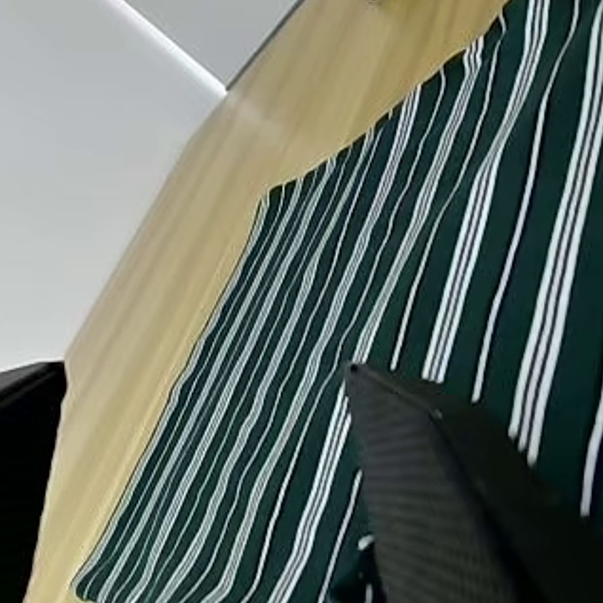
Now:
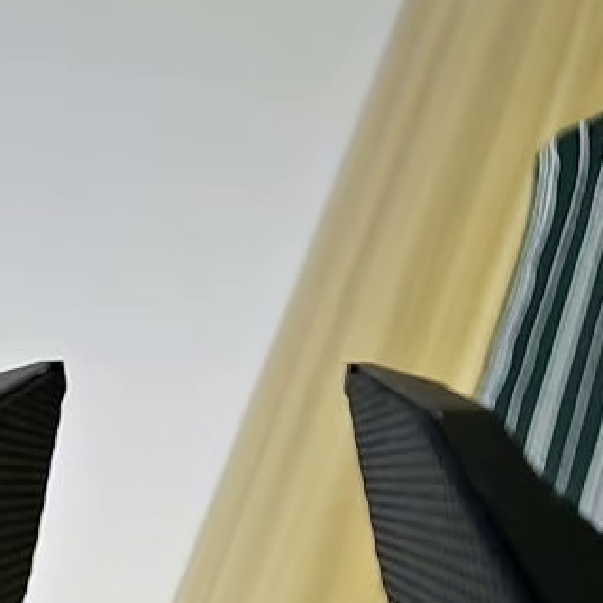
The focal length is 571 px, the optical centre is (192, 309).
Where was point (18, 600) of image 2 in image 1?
on the gripper
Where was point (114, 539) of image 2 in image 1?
out of view
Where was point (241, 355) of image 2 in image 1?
out of view
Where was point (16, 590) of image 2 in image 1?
on the gripper
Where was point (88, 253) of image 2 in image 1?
out of view
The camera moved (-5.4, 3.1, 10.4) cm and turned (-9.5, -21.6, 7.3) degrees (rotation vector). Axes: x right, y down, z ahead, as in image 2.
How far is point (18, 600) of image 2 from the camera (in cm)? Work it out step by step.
Match in image 1: it moves with the camera, so can't triangulate
Estimated depth ~ 8.3 cm
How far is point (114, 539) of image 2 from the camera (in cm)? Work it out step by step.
Match in image 1: out of view, so can't triangulate
Estimated depth ~ 56.8 cm
